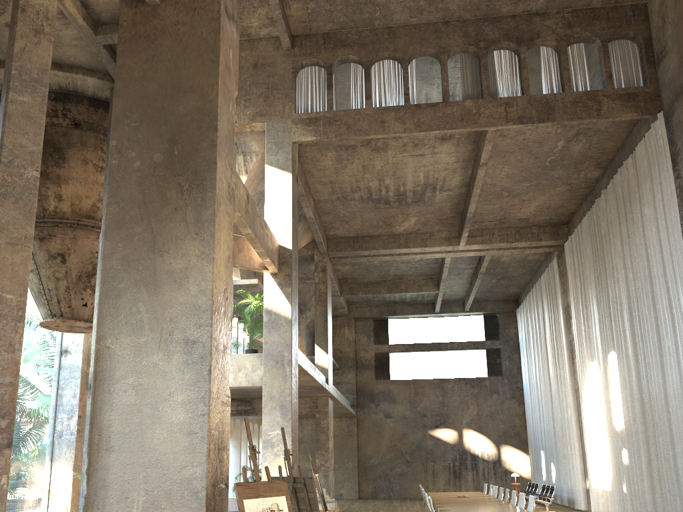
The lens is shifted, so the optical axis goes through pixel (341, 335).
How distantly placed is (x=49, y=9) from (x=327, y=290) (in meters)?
14.8

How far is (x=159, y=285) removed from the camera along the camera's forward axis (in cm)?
538

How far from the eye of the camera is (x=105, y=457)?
16.7 feet

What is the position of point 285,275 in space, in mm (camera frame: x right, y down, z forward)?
(-1193, -1277, 12559)

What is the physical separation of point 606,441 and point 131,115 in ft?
48.9

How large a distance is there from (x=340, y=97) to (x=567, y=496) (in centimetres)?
1562

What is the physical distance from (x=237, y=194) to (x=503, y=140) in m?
7.87

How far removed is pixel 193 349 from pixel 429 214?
1458cm

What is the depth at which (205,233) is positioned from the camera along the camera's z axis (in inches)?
214

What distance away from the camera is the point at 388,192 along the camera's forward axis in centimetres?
1706

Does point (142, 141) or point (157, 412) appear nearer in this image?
point (157, 412)

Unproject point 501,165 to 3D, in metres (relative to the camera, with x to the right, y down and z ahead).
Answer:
(4.26, -4.52, 15.62)

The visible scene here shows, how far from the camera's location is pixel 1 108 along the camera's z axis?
17.0 ft

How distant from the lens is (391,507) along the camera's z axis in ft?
72.9

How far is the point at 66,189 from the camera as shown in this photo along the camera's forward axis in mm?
7707

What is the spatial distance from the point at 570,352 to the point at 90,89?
16926 mm

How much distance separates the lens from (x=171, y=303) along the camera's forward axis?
5.33 metres

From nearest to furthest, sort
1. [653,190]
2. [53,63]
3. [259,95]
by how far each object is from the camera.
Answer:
1. [53,63]
2. [653,190]
3. [259,95]

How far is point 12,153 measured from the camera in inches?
198

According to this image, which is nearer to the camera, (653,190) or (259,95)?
(653,190)

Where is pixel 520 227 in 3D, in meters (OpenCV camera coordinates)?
(6.03, -3.65, 19.75)

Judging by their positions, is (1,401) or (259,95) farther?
(259,95)

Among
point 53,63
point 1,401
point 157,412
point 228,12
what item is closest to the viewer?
point 1,401
